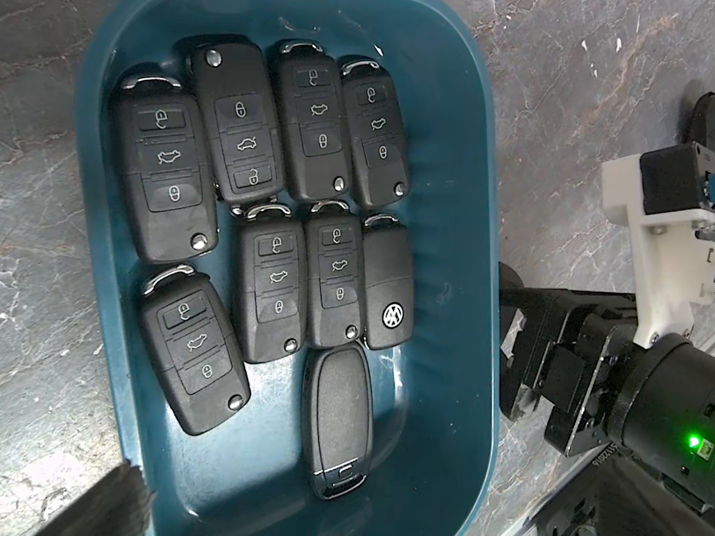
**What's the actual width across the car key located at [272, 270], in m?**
around 0.030 m

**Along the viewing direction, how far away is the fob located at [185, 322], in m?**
around 0.194 m

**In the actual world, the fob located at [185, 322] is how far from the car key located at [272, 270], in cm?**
around 4.1 cm

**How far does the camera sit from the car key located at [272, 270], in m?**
around 0.210 m

